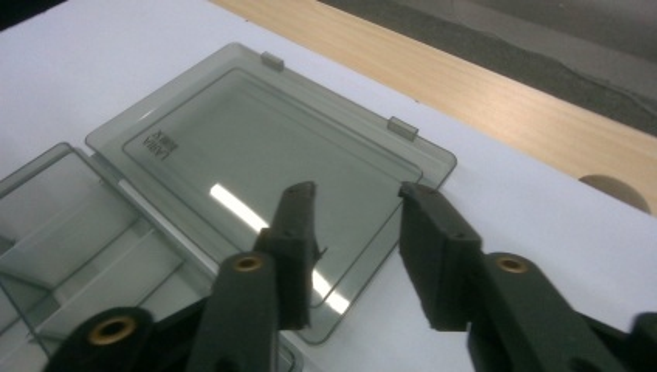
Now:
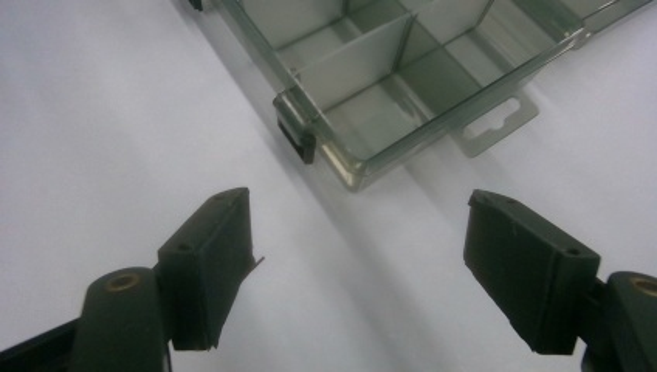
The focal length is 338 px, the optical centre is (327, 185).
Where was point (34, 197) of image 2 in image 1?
out of view
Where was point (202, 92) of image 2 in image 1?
out of view
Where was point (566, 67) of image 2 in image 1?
[345, 327]
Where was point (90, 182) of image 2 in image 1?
out of view
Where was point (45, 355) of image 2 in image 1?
on the gripper
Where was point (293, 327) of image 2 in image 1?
out of view
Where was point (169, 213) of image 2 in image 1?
out of view
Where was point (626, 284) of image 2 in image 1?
on the gripper
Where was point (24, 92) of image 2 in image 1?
out of view
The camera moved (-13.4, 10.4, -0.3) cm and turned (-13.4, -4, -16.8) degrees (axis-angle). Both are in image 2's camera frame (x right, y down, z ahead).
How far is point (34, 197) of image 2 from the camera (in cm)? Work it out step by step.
Same point in image 1: out of view, so can't triangulate
Depth ≈ 16.1 cm
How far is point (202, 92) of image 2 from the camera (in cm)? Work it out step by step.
Same point in image 1: out of view, so can't triangulate
Depth ≈ 18.3 cm
